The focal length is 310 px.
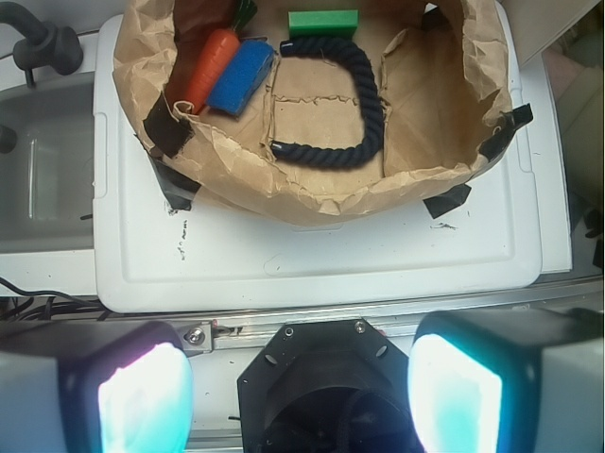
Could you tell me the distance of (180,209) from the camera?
28.6cm

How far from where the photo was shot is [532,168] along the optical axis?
0.28 meters

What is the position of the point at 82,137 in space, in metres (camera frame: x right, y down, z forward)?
(-0.222, -0.102, 0.325)

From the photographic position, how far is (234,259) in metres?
0.28

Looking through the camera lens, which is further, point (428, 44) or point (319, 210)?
point (428, 44)

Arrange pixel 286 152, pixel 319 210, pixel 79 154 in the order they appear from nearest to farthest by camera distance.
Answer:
pixel 319 210 < pixel 286 152 < pixel 79 154

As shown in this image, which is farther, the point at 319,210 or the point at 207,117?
the point at 207,117

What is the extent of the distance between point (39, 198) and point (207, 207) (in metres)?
0.20

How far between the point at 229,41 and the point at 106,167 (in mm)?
163

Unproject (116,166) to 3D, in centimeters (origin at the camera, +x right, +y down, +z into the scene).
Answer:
(-16.2, -6.1, 28.9)

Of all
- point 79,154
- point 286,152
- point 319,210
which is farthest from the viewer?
point 79,154

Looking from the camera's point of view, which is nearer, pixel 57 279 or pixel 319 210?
pixel 319 210

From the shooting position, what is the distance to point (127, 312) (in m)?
0.29

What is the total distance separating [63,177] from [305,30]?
0.959 ft

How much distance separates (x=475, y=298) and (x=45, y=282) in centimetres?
41.0

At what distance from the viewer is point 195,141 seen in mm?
165

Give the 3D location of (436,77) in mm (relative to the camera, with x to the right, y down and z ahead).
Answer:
(139, -144, 283)

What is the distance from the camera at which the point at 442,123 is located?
28.3 cm

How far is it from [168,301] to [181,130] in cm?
17.5

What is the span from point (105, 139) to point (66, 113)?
8.3 cm

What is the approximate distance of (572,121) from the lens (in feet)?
1.30

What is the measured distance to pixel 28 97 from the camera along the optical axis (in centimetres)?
31.7

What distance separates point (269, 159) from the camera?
0.27 meters
